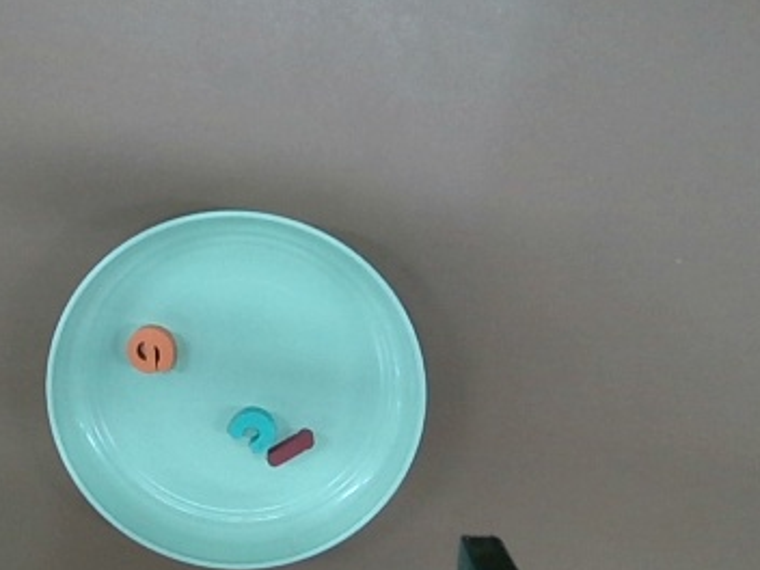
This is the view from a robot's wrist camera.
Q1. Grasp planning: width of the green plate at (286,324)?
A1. 19.6 cm

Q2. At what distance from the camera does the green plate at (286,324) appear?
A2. Maybe 44.7 cm.

